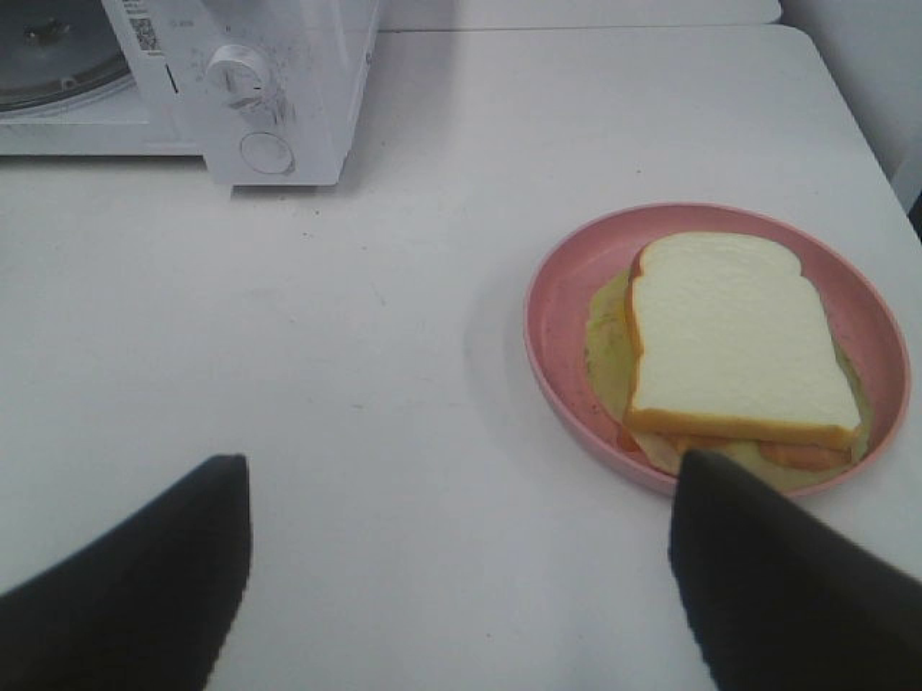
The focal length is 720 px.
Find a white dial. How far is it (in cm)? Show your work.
Location: (238, 71)
Edges: (221, 89), (264, 57)
Span in the image = √((264 − 221)² + (89 − 57)²) = 54 px
Physical span ≈ 3.3 cm
Distance = focal length × physical span ÷ span in the image = 720 × 3.3 ÷ 54 = 44.0 cm
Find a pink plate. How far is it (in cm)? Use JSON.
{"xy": [600, 251], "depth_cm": 47.5}
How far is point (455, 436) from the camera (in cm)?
40.7
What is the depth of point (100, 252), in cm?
51.4
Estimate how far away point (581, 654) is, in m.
0.33
